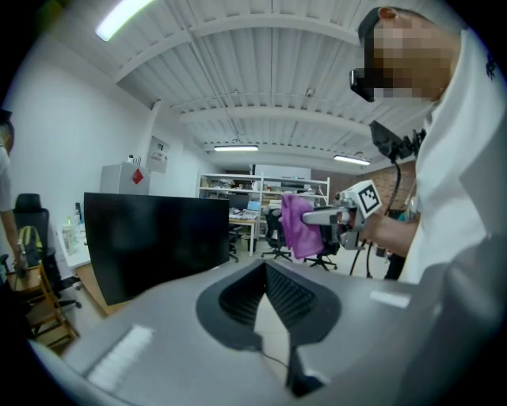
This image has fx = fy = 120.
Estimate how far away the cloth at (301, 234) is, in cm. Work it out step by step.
Physical size ≈ 13.3 cm
Endpoints: (291, 194), (308, 256)
Size in the image = √((308 − 291)² + (256 − 194)²) = 64 px
Depth = focal length × physical size / size in the image = 120 × 13.3 / 64 = 24.9 cm
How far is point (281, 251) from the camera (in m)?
2.156
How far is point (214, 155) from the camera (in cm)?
353.5
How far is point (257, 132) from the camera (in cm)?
260.6
